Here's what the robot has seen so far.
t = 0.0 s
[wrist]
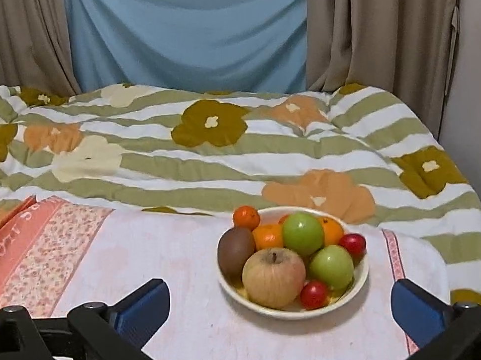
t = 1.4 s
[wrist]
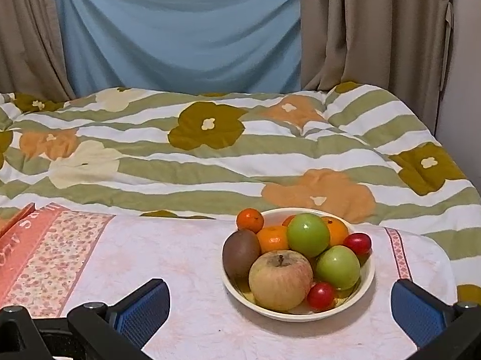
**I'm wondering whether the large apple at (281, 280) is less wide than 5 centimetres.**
No.

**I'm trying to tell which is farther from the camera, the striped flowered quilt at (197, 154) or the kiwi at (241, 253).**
The striped flowered quilt sits farther back.

